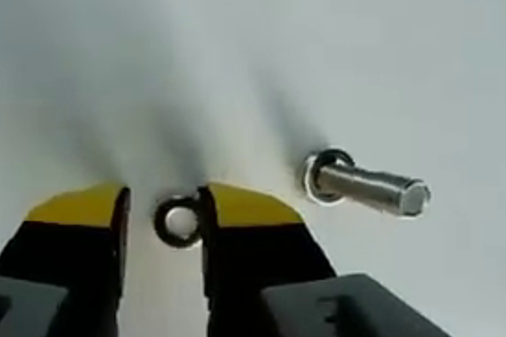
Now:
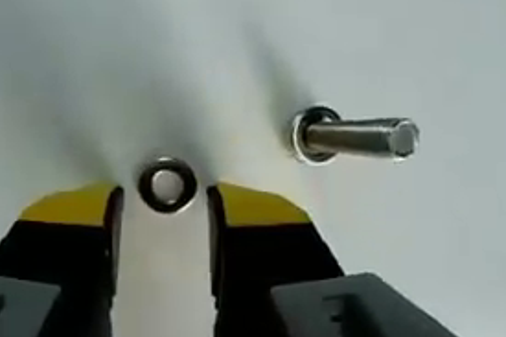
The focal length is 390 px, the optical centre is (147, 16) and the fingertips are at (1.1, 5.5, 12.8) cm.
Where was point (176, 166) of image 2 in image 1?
[189, 202]
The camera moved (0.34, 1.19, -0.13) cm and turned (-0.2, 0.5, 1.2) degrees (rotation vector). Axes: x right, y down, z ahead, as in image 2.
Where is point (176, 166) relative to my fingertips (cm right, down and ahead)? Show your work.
In image 1: (189, 202)
Lens distortion: too large to triangulate
Estimated depth ≈ 12.0 cm
Right of the camera ≈ 0.9 cm
Down from the camera ≈ 4.9 cm
From the fingertips = (right, down, depth) - fingertips = (0.9, 4.9, 12.0) - (1.1, 5.5, 12.8) = (-0.2, -0.6, -0.8) cm
Would the fingertips close on that exact spot? yes
